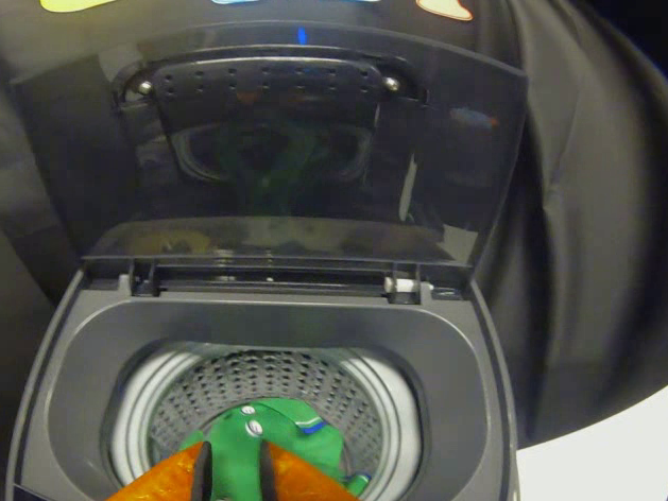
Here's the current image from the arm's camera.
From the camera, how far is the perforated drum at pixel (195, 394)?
25.4 centimetres.
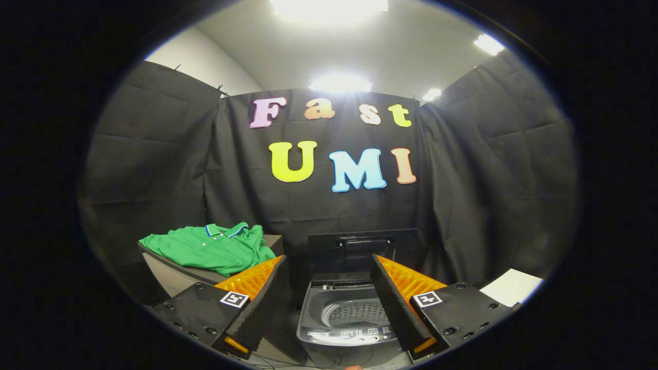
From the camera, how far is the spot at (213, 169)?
94.7 centimetres.
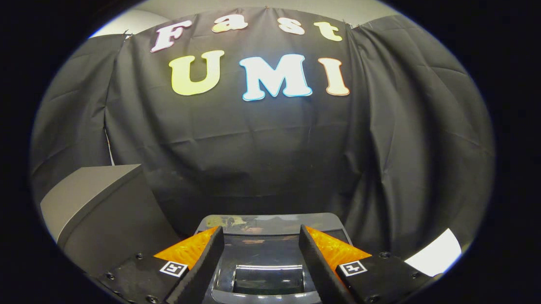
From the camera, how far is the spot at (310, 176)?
88.7 centimetres.
